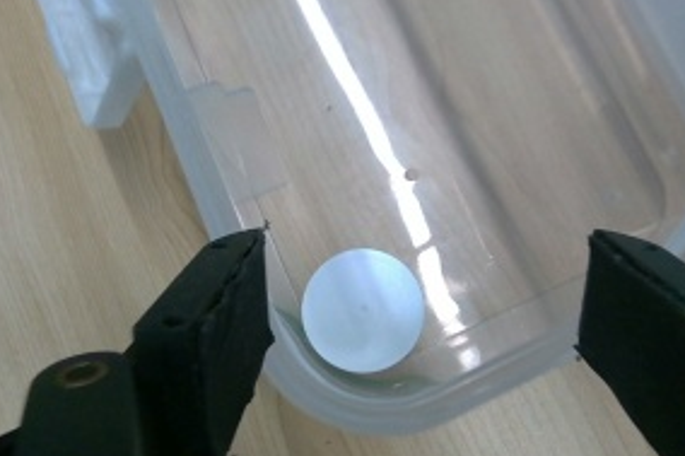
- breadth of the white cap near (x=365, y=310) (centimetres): 5
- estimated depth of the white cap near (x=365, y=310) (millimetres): 217
